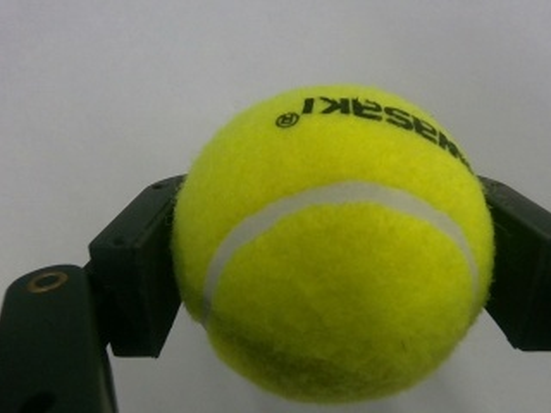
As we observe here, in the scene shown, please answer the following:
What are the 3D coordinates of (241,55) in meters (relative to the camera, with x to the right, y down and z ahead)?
(-0.016, -0.076, 0.188)

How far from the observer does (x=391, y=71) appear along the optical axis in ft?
0.580

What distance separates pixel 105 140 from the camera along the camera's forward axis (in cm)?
18.7

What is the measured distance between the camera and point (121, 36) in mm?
200

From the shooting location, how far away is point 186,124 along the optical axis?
18.4 cm

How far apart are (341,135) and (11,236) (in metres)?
0.182

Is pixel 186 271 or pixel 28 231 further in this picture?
pixel 28 231

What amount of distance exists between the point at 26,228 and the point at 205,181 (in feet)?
0.502

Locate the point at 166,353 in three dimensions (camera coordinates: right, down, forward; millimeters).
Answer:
(-46, 62, 161)

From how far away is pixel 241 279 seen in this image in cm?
6.5

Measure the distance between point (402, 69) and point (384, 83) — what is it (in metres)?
0.011

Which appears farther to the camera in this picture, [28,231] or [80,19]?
[80,19]

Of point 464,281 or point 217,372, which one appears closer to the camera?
point 464,281

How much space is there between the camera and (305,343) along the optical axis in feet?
0.209

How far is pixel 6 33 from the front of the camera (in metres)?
0.209

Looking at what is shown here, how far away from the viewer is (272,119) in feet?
0.227

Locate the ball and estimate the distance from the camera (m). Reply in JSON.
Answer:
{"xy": [333, 240], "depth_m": 0.060}
